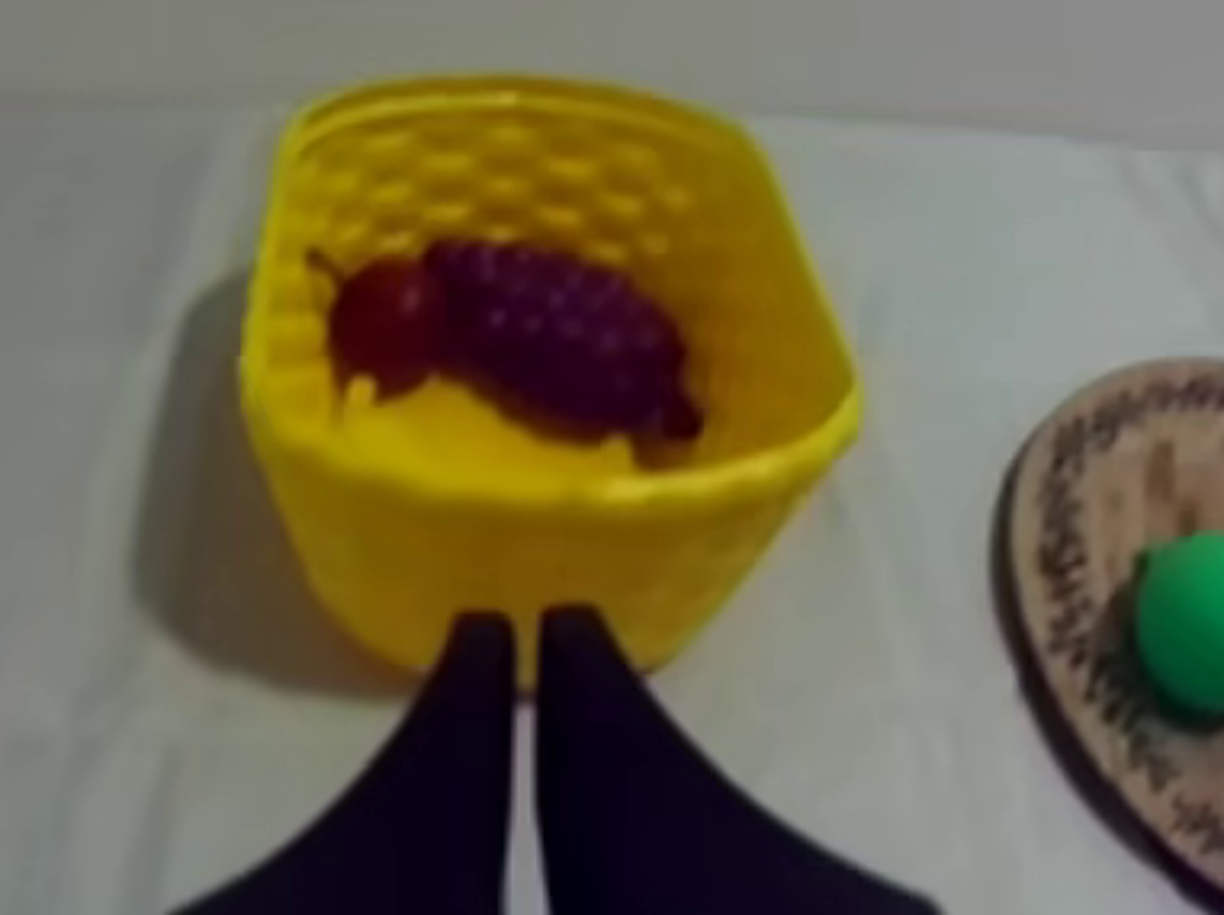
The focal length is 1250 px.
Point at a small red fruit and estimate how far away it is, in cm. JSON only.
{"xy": [380, 319], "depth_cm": 50.4}
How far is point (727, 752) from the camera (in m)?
0.396
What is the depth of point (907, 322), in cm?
59.3
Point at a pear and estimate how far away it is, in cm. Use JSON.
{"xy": [1219, 621], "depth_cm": 37.8}
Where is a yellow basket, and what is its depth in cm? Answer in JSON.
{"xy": [544, 528], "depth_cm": 34.2}
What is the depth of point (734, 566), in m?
0.383
